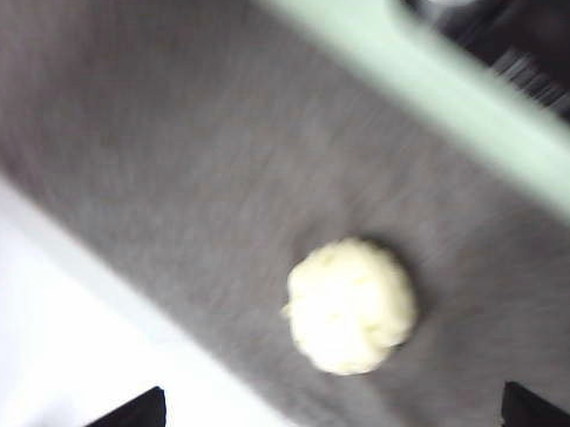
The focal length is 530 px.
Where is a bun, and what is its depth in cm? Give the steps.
Pixel: (348, 305)
Edge pixels: (299, 349), (398, 262)
Size in pixels = √((398 − 299)² + (349 − 262)²) = 132 px
Actual size ≈ 5.5 cm
Depth = focal length × actual size / size in pixels = 530 × 5.5 / 132 = 22.1 cm
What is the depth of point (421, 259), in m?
0.239
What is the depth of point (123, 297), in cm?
25.9
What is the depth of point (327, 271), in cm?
21.4
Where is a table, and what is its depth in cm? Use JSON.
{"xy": [185, 171], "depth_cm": 25.6}
